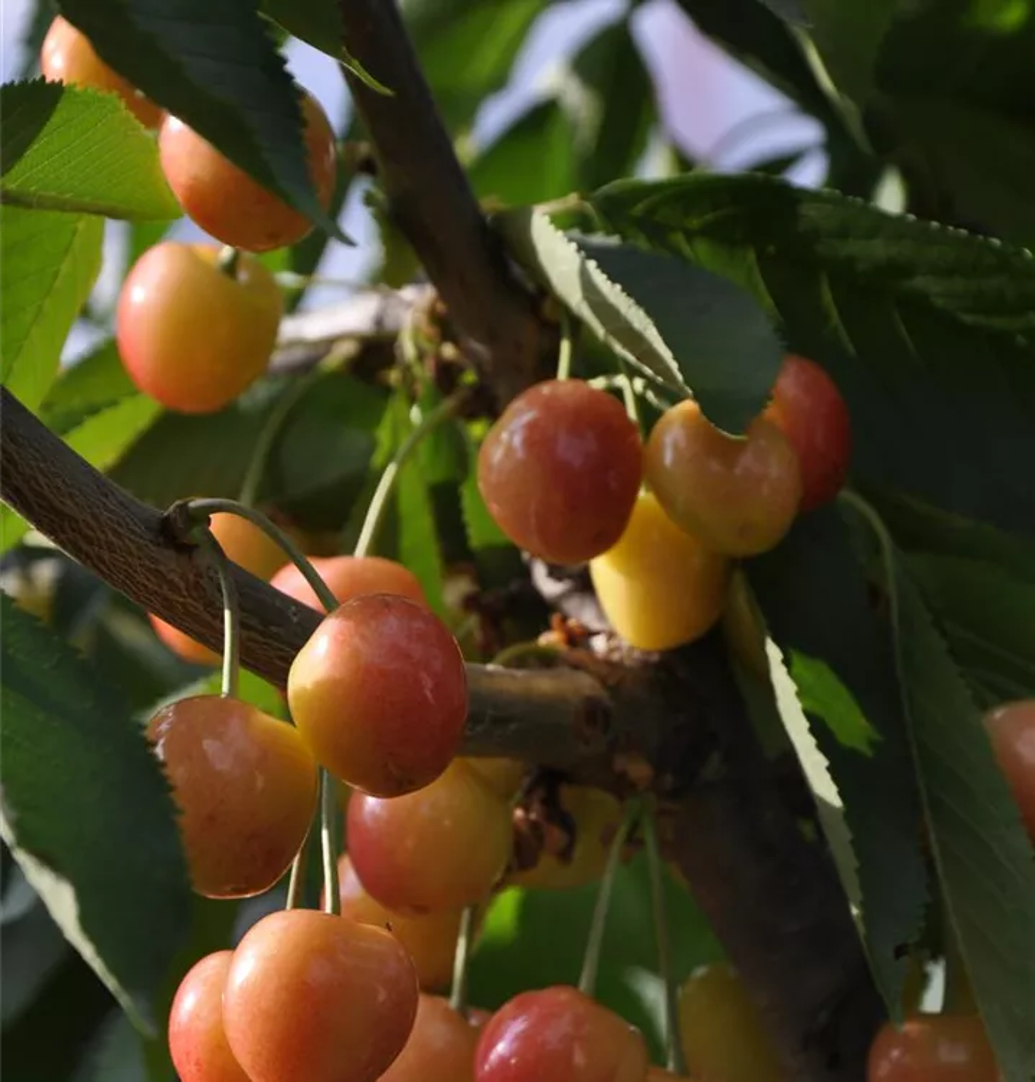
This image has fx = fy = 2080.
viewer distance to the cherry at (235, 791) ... 22.7 cm
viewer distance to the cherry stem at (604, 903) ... 29.0 cm
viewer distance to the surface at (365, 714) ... 22.3 cm
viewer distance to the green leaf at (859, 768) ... 27.3 cm
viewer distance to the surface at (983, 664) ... 30.7 cm
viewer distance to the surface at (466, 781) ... 28.0 cm
